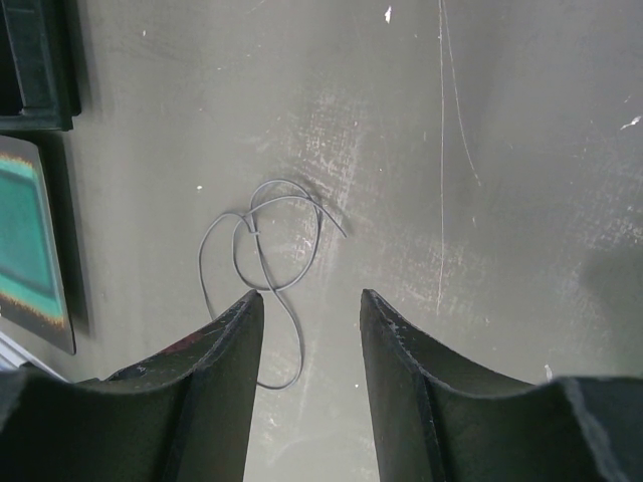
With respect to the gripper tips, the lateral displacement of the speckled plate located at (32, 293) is 30 cm to the left.
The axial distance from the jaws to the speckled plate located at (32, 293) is 14 cm.
